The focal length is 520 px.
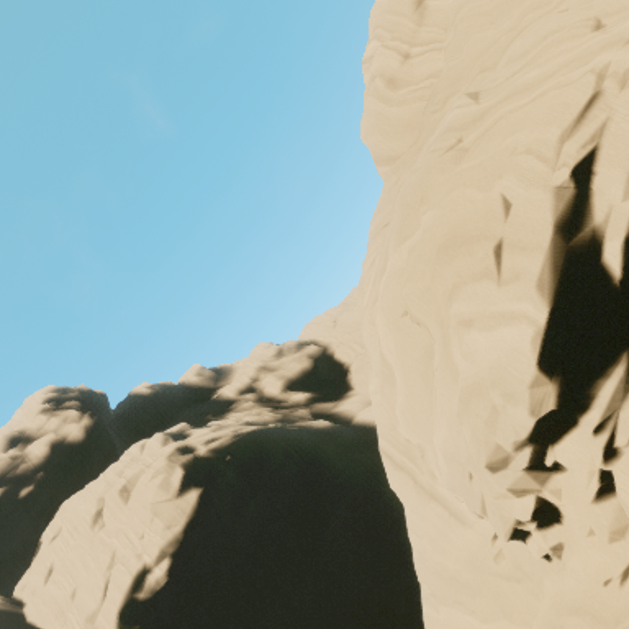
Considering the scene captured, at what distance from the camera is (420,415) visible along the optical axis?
2046 centimetres

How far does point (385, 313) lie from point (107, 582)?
4024 cm

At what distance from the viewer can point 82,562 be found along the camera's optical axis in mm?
47807

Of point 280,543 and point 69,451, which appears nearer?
point 280,543

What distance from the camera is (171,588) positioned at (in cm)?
4301

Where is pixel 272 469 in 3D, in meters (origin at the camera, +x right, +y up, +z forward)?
(-4.77, -17.23, 56.00)

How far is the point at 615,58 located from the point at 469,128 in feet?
14.2

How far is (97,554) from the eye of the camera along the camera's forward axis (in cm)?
4768

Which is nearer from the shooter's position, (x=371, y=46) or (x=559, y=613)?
(x=559, y=613)

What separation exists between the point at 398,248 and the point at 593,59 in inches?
282

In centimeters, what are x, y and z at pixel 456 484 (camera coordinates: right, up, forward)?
(487, -606, 1867)

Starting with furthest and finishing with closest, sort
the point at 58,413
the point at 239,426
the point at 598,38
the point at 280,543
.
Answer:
the point at 58,413
the point at 239,426
the point at 280,543
the point at 598,38

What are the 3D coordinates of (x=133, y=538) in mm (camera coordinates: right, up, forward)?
(-17249, -21347, 45951)

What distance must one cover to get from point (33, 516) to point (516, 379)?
63.9 m

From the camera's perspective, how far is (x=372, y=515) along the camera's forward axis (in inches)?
2241

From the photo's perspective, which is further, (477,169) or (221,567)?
(221,567)

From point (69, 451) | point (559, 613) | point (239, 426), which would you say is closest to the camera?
point (559, 613)

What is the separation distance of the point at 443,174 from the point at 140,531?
141 feet

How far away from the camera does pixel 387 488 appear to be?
61400 mm

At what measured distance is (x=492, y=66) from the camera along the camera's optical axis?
871 inches

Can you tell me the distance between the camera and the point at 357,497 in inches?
2302

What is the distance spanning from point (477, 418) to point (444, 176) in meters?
7.68

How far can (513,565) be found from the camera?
20458 mm
